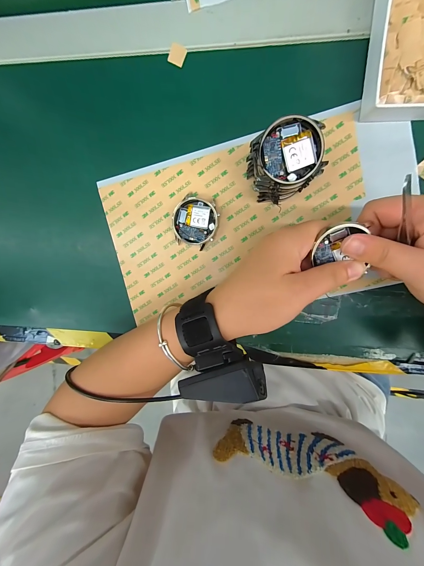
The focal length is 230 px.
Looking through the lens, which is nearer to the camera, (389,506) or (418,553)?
(418,553)

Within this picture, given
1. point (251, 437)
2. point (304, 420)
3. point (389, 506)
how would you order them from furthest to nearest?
1. point (304, 420)
2. point (251, 437)
3. point (389, 506)

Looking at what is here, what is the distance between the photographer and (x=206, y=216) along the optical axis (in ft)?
0.749

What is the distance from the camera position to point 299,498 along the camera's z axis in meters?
0.197

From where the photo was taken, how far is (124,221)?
0.804 ft

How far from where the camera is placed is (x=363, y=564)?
0.522 feet

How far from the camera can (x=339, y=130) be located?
0.689ft

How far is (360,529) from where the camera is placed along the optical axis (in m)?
0.175

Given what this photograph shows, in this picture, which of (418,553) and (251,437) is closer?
(418,553)

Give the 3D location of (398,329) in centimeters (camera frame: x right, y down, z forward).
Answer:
(19.4, 4.7, 24.3)

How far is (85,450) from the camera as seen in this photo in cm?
20.0

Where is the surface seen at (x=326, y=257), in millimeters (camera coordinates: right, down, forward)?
(88, -21, 179)

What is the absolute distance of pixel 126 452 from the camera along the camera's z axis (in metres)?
0.220

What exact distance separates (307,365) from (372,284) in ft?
0.343

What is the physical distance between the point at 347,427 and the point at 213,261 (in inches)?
10.06

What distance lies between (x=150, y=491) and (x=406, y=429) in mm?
1212

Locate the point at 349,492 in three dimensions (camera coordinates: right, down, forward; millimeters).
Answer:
(114, 172, 195)

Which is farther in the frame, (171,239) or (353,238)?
(171,239)

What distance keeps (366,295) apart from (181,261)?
18.9cm

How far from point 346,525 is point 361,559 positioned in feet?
0.060

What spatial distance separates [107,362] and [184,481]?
123 millimetres

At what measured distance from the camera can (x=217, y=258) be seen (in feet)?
0.791

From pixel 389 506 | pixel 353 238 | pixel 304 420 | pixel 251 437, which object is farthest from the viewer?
pixel 304 420
